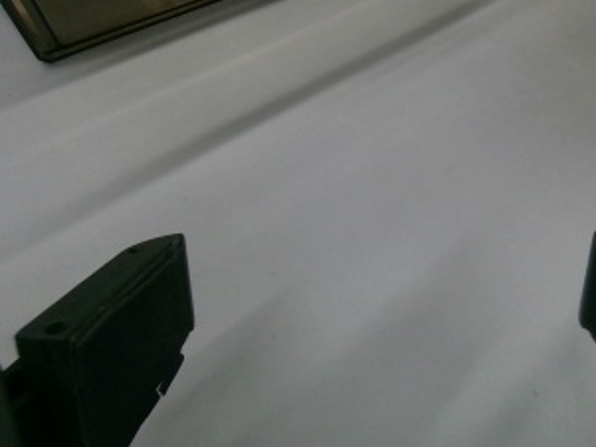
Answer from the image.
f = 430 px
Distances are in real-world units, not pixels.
Prompt: What's the as-the-crow-flies distance from pixel <212, 89> to pixel <70, 107>? Round it. Say it as you would aloud.
Response: Six centimetres.

Prompt: What's the as-the-crow-flies distance from pixel <317, 121> to pixel <272, 88>? Round it. Say it as you would aloud.
Response: Three centimetres.

Prompt: What's the as-the-crow-flies distance from pixel <298, 20> to pixel <406, 46>? Round it. Say it as you would aloud.
Response: Five centimetres.

Prompt: Please tell me the depth of pixel <406, 46> as seen from the camera. Round it. Say it as you would aloud.
Response: Twenty centimetres.

Prompt: distance camera pixel <212, 89>
Round it. Say it as you would aloud.
Response: Eighteen centimetres.

Prompt: Answer this for the image: pixel <333, 143> closer to the camera than pixel <298, 20>? Reply YES or NO.
Response: YES.

Prompt: How far is pixel <272, 88> from where the picture was taken? Round it. Say it as you would aloud.
Response: Eighteen centimetres.

